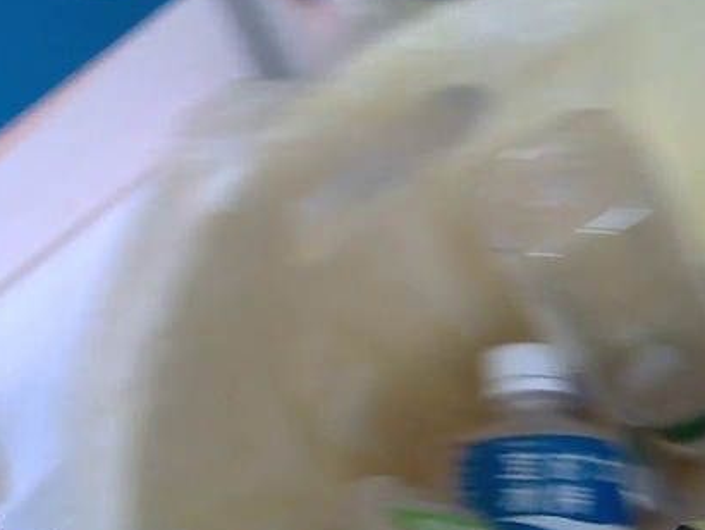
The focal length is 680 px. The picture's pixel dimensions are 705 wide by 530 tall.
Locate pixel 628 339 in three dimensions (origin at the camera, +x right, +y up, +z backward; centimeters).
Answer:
(10.7, -2.9, -26.6)

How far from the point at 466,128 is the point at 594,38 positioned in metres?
0.046

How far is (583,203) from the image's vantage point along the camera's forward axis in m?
0.223

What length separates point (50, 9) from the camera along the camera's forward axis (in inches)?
21.23

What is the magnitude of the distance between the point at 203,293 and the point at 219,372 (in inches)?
0.89

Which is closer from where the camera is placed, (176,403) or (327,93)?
(176,403)

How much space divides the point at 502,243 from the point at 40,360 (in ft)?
1.603

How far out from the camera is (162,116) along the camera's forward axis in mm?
653

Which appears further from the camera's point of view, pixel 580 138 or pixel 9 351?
pixel 9 351

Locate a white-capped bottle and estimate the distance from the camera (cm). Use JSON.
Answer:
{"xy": [545, 489], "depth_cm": 23.9}

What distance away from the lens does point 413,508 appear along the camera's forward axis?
20.1 centimetres

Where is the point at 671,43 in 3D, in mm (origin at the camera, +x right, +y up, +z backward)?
(95, 66, -210)

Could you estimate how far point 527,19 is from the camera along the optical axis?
0.211 m

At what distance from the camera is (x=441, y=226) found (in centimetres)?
24.8

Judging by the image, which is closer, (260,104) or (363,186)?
(260,104)

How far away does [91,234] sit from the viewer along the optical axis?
2.142ft

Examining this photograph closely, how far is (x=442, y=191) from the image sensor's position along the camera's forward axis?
0.793 ft

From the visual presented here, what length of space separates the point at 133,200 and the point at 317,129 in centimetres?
50.6
